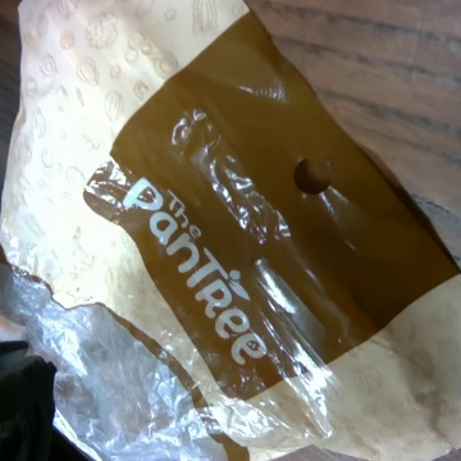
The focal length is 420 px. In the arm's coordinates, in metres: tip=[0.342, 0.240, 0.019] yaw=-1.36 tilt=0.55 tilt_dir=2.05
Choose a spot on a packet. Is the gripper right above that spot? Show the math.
Packet: at (205, 215)
Spot straight below the gripper: (287, 354)
Gap right in the picture ~ -0.027 m
Gap up in the picture ~ 0.028 m
Picture right, in the arm's axes = (cos(yaw), sin(yaw)) = (cos(-1.36), sin(-1.36)) = (0.209, -0.978)
Picture up, in the arm's axes = (-sin(yaw), cos(yaw)) = (0.978, 0.209)
Move = gap right * picture right + gap up * picture up = -0.027 * (0.209, -0.978) + 0.028 * (0.978, 0.209) = (0.022, 0.032) m
New position = tip + move = (0.342, 0.240) + (0.022, 0.032) = (0.364, 0.272) m
Distance to move = sqrt(0.022**2 + 0.032**2) = 0.039 m
Lined up (within 0.02 m)? 0.039 >= 0.02, so no
